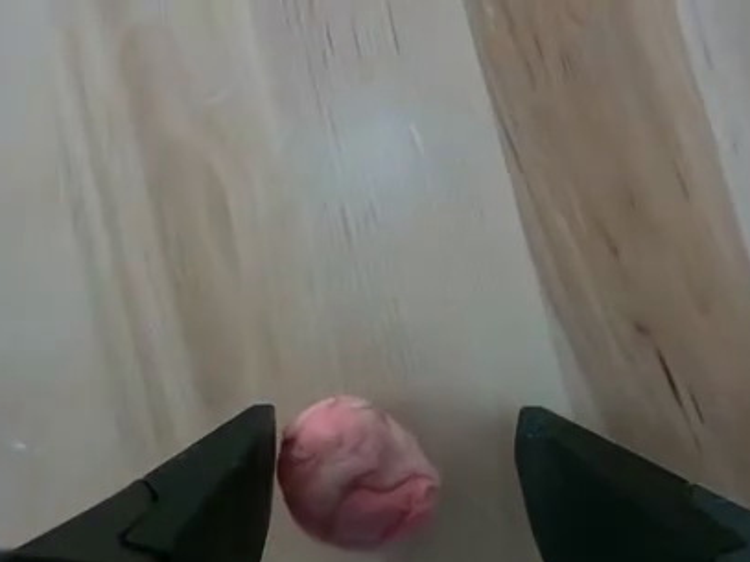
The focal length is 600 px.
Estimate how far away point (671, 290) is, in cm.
11.4
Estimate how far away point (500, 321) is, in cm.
11.3
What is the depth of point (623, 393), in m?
0.112
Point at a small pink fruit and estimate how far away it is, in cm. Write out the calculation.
Pixel: (358, 474)
Endpoints: (307, 407), (396, 541)
Apparent size = √((396 - 307)² + (541 - 407)²) = 161 px
Real size ≈ 2.6 cm
Distance from the camera = focal length · real size / apparent size = 600 · 2.6 / 161 = 9.7 cm
